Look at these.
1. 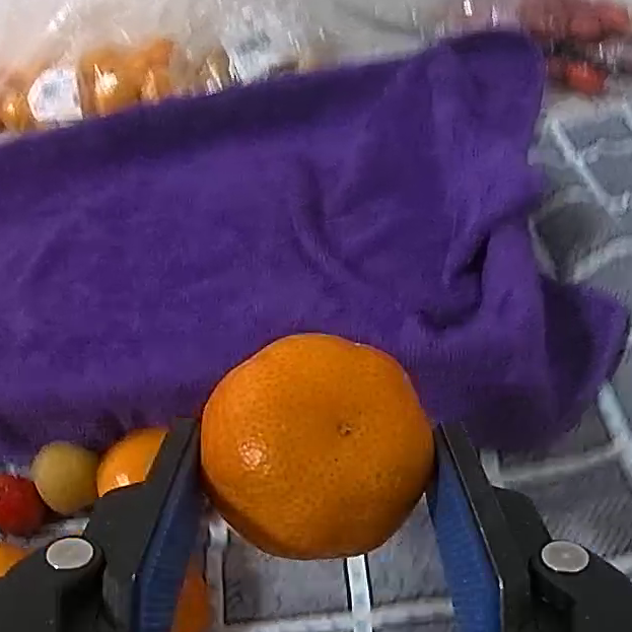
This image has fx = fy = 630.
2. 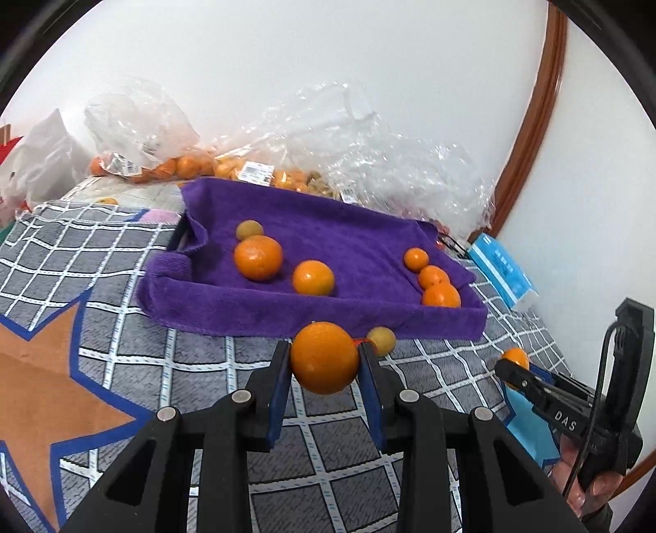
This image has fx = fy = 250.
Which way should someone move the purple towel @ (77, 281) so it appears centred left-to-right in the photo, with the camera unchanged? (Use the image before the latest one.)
right
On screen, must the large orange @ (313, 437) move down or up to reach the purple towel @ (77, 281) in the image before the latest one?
up
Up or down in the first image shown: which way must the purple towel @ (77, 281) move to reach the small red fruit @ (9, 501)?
down
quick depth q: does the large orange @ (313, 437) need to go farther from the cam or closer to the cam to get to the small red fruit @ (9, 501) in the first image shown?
farther
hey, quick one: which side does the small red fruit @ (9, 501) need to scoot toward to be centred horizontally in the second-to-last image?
right
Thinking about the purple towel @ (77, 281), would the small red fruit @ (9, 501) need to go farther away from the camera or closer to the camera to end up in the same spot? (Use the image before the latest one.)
farther
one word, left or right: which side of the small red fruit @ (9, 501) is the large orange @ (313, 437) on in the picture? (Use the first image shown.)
right
